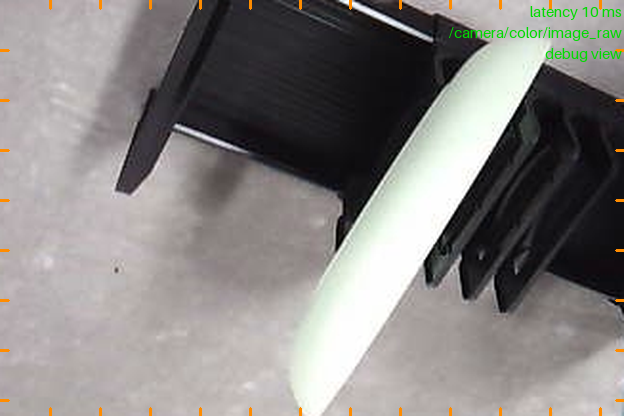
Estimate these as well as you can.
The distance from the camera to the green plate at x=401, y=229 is 29 cm.
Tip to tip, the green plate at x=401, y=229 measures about 17 cm.
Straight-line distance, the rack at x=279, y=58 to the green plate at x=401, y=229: 18 cm.
